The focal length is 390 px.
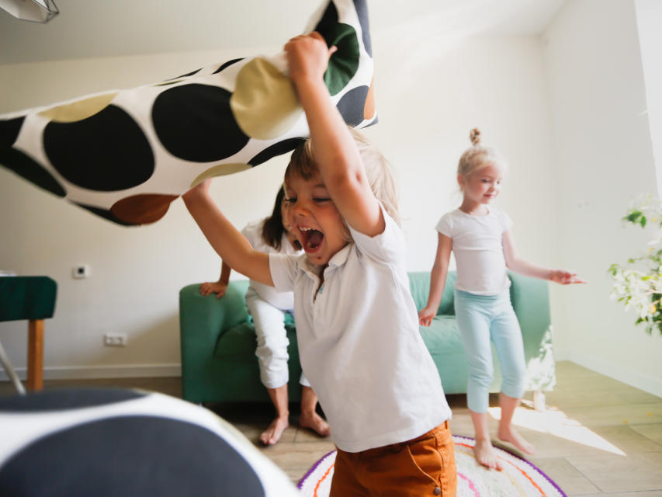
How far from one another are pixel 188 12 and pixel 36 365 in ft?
7.89

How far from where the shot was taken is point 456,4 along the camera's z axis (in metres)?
2.75

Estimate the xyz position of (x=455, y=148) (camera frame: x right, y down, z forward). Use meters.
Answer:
(1.00, -0.79, 3.08)

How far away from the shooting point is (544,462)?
1437 mm

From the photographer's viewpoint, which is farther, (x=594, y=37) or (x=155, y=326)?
(x=155, y=326)

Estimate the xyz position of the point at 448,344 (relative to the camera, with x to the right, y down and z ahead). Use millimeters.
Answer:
(604, 490, 1979)

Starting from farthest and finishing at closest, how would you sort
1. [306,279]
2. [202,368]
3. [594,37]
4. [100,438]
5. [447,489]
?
1. [594,37]
2. [202,368]
3. [306,279]
4. [447,489]
5. [100,438]

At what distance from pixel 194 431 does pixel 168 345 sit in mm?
3153

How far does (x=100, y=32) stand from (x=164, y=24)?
0.49 m

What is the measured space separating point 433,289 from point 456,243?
24 cm

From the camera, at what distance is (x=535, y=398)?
1960 millimetres

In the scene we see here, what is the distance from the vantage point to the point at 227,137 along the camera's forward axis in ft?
1.81

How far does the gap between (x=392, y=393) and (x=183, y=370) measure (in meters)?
1.62

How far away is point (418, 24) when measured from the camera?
2989 millimetres

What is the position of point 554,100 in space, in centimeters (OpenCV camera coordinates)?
(176, -117, 302)

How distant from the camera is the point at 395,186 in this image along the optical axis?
855 millimetres

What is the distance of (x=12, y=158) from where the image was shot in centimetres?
50

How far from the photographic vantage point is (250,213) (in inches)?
123

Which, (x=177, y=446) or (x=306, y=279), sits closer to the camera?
(x=177, y=446)

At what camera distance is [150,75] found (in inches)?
130

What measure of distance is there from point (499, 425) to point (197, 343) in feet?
4.85

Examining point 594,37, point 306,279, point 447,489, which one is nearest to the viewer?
point 447,489

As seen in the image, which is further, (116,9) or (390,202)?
(116,9)
